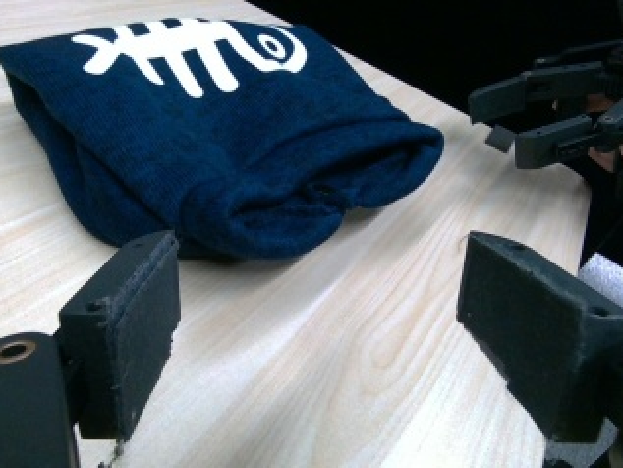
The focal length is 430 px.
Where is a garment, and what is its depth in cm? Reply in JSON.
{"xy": [221, 138], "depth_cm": 21.4}
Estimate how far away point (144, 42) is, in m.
0.227
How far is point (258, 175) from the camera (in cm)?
19.4
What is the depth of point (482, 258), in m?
0.091
